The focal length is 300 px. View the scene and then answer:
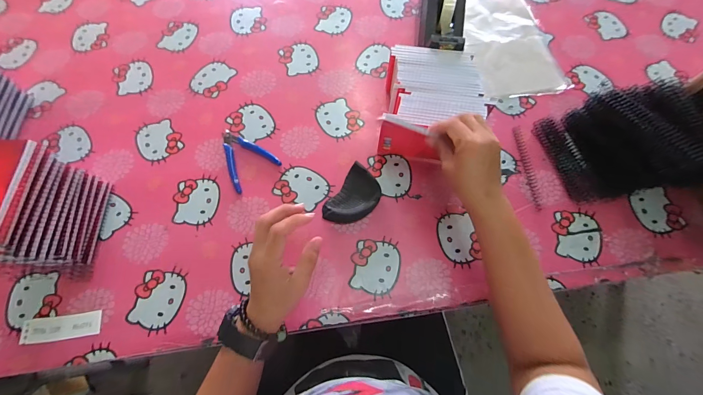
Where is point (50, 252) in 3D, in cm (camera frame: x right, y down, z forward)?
(-39.8, 7.3, 40.2)

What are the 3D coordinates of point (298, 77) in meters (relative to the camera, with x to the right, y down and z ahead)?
(-0.102, -0.231, 0.586)

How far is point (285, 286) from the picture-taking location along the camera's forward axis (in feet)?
1.03

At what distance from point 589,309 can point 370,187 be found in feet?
4.18

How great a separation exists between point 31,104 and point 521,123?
89.7 cm

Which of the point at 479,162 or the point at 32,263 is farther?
the point at 32,263

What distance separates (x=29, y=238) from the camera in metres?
0.38

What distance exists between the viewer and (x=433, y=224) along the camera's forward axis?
1.585ft

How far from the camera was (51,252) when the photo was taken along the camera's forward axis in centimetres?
40.3

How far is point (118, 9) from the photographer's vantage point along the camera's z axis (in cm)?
65.1

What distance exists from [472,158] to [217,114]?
0.45m

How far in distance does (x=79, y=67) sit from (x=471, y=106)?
2.424 feet

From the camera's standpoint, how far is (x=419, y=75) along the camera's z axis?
487 mm

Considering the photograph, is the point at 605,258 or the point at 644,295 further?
the point at 644,295

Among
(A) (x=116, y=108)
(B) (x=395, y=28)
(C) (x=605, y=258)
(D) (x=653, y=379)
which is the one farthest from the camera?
(D) (x=653, y=379)

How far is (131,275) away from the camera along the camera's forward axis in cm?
45.4

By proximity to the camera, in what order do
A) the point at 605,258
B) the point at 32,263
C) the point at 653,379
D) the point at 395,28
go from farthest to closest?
1. the point at 653,379
2. the point at 395,28
3. the point at 605,258
4. the point at 32,263

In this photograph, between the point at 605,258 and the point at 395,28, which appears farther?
the point at 395,28

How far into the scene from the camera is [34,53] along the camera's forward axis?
61.4 centimetres

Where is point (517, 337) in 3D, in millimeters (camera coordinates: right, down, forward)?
(191, 161, 350)

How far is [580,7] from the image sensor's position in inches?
25.80

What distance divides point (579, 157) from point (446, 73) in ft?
0.87

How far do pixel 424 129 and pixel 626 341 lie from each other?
1.46 meters
